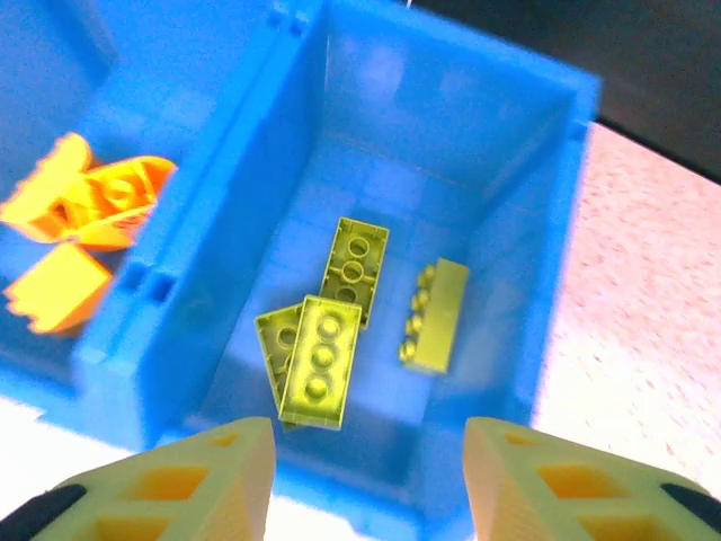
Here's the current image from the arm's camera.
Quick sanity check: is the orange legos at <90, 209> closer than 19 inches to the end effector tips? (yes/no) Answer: Yes.
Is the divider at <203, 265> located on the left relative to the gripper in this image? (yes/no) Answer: Yes.
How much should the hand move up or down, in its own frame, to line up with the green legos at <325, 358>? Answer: 2.9 inches down.
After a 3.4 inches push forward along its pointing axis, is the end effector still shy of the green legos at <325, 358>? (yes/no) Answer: Yes.
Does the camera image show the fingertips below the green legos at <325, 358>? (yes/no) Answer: Yes.
